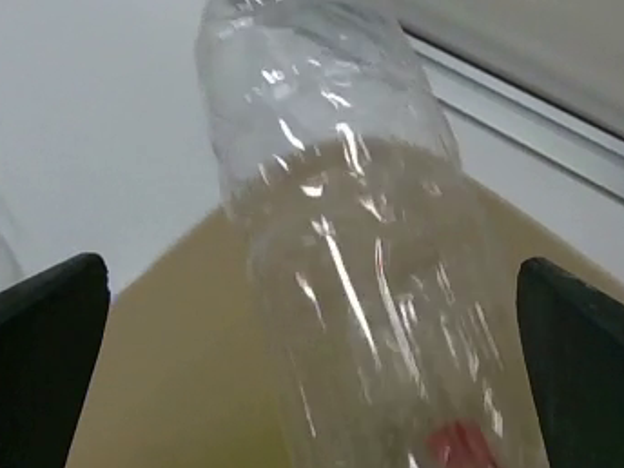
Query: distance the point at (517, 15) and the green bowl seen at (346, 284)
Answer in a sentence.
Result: No green bowl in view, so I can't say.
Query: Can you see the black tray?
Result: No.
